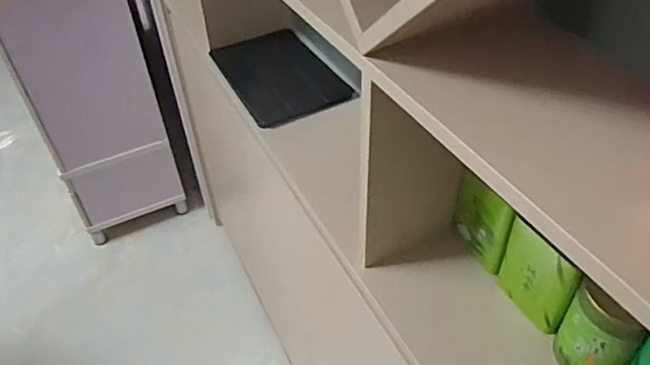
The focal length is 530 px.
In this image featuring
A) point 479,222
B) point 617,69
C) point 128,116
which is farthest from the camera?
point 128,116

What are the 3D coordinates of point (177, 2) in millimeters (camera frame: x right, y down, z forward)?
(-391, -476, 1341)

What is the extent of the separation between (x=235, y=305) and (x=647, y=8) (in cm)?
166.9

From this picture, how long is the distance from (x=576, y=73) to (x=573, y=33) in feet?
0.137

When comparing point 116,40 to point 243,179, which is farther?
point 243,179

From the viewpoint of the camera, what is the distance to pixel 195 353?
1871 millimetres

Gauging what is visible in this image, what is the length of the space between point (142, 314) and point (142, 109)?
2.512 feet

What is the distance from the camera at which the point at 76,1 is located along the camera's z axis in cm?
140.4

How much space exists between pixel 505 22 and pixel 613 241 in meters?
0.248

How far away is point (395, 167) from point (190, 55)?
0.955 metres

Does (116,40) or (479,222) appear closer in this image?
(479,222)

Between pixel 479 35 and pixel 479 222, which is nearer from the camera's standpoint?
pixel 479 35

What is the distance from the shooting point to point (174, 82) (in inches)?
60.59

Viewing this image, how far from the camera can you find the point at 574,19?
1.722 ft

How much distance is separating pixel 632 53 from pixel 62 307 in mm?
1919

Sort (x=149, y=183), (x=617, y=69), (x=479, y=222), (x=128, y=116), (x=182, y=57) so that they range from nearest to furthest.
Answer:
(x=617, y=69) < (x=479, y=222) < (x=182, y=57) < (x=128, y=116) < (x=149, y=183)

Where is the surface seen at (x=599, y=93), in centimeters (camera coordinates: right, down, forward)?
(27.9, -9.2, 54.0)

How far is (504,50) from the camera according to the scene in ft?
1.835

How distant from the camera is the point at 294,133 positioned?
36.29 inches

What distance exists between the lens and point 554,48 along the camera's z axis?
543mm

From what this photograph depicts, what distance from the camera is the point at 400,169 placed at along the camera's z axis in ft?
2.313

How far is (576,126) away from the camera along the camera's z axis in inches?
21.76

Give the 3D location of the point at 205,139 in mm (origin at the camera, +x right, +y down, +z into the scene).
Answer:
(-397, -146, 1722)
